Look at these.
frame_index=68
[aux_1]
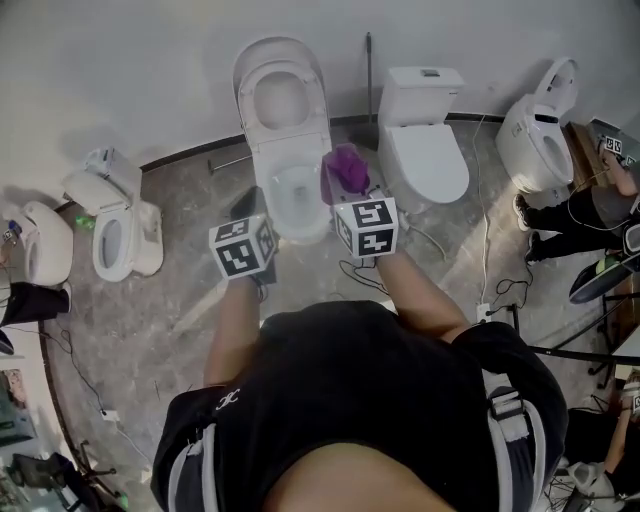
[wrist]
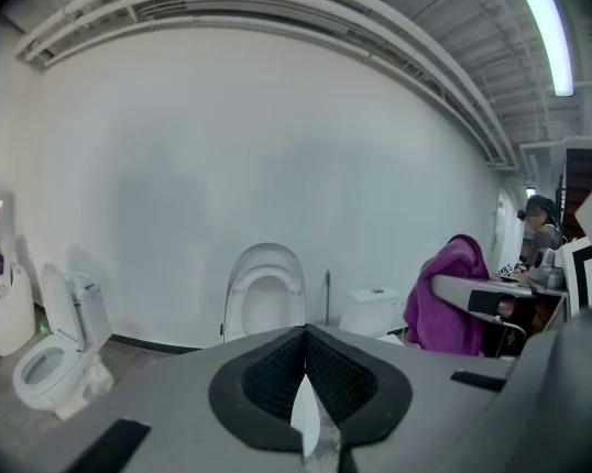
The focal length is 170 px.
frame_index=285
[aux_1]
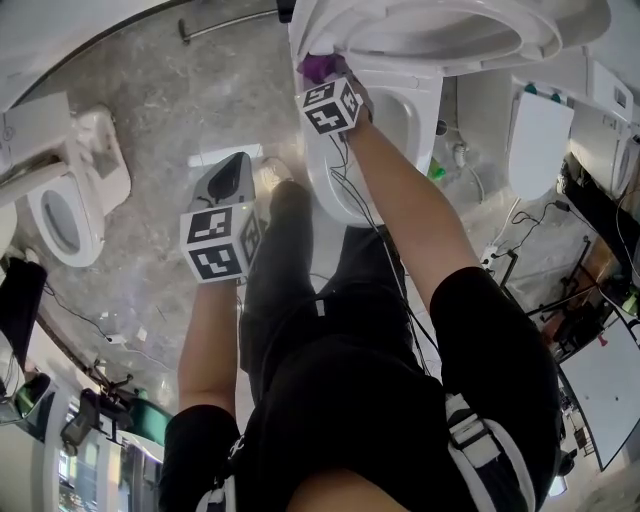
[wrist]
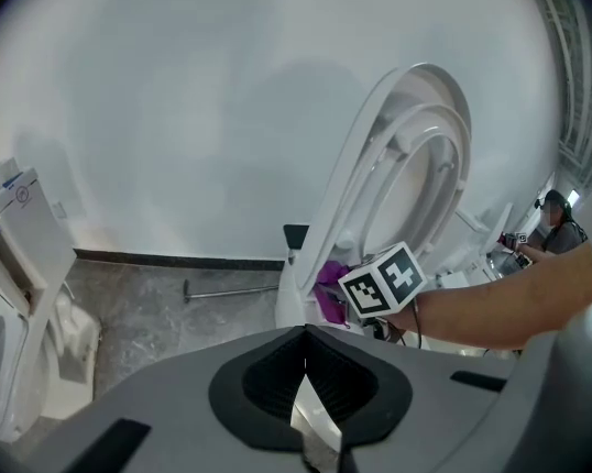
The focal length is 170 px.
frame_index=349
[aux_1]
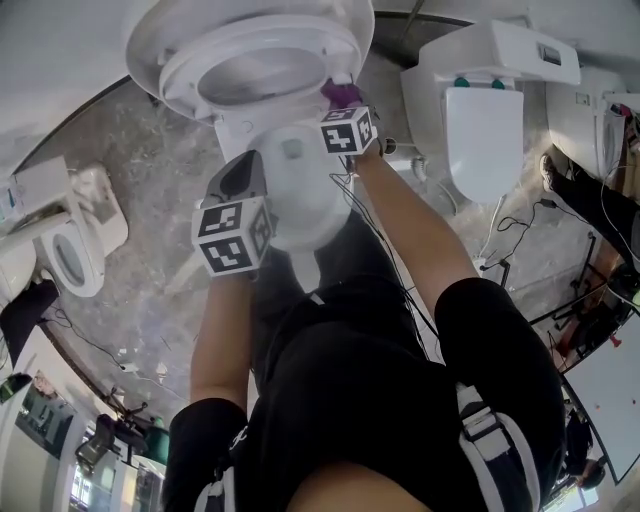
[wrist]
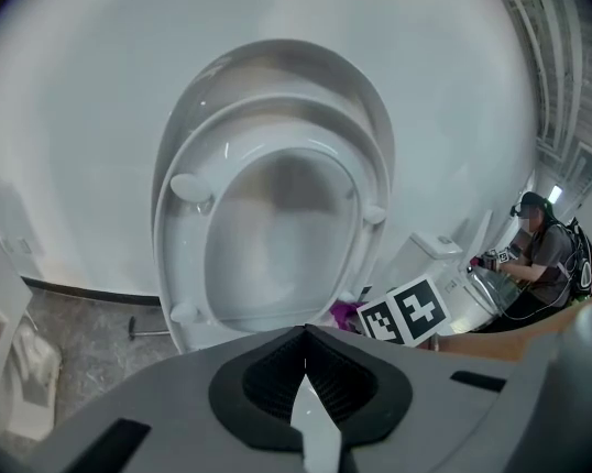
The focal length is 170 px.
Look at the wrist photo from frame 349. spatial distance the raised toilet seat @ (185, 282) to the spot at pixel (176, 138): 0.19 meters
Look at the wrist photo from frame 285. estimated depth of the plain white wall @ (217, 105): 0.40 meters
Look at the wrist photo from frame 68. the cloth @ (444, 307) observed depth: 0.11 meters
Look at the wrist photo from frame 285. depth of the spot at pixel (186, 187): 0.55 meters
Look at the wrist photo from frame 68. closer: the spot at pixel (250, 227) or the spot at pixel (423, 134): The spot at pixel (250, 227)
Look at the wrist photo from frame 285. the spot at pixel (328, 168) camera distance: 0.62 meters
